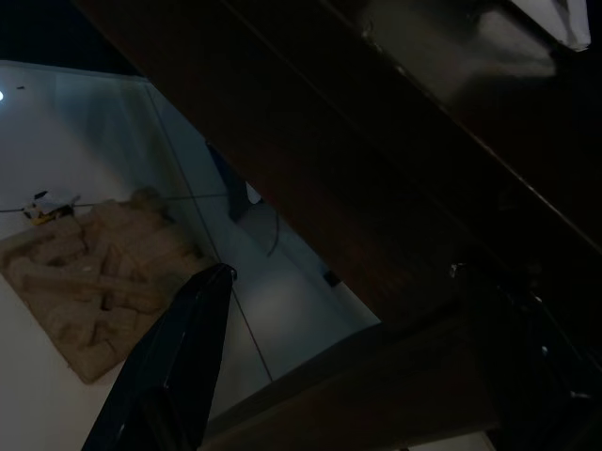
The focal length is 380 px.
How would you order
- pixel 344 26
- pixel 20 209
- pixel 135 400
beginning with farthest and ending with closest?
1. pixel 20 209
2. pixel 344 26
3. pixel 135 400

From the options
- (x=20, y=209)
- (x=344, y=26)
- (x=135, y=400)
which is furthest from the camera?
(x=20, y=209)

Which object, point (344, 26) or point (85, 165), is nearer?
point (344, 26)

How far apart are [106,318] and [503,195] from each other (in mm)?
703

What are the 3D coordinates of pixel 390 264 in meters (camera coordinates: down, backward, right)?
(0.014, -0.136, 0.031)

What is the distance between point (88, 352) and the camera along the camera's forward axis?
613 mm

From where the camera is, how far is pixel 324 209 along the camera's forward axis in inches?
5.72

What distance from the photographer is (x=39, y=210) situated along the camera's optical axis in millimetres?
741

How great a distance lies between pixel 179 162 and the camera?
1006 mm

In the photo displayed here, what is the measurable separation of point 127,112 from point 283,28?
1.035 metres

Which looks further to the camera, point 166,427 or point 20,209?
point 20,209

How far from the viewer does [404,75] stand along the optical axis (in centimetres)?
9.3

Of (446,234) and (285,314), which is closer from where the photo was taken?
(446,234)

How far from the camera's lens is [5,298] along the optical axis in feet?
2.026

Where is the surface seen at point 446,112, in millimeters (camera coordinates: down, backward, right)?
(-26, -89, 33)

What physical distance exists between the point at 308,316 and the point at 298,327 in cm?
5.1

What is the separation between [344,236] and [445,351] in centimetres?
5.3

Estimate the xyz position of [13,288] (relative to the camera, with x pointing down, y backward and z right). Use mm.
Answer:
(106, -627, -478)

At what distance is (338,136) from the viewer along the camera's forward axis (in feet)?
0.408

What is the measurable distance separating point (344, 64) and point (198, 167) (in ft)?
3.122

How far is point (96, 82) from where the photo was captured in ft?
3.285

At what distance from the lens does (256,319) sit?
0.827 m

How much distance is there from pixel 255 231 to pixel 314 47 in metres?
0.892
